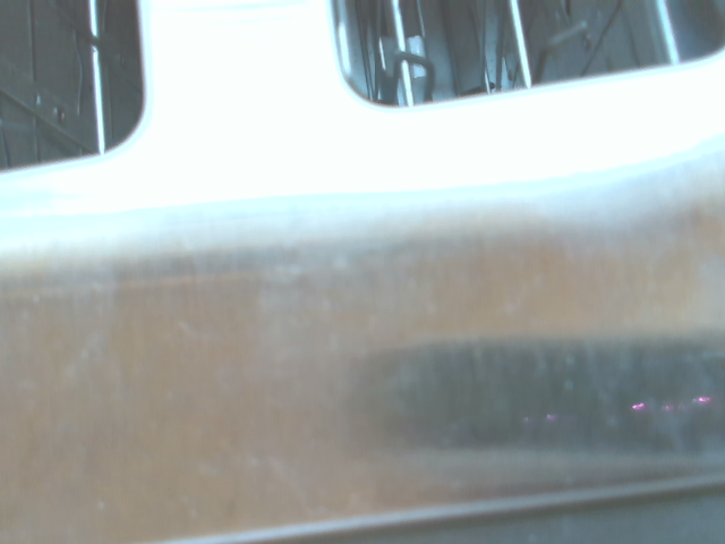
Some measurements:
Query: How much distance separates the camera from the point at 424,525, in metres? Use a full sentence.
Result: The distance from the camera to the point at 424,525 is 0.058 metres.
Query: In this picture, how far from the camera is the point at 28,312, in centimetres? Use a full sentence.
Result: Relative to the camera, the point at 28,312 sits at a depth of 6.1 centimetres.
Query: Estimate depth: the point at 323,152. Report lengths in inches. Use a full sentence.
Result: The camera sees the point at 323,152 at a depth of 2.4 inches.
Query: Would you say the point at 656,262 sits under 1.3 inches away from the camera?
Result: No
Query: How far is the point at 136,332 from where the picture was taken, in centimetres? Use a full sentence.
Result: The camera is separated from the point at 136,332 by 6.1 centimetres.
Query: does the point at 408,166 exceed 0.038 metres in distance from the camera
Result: Yes
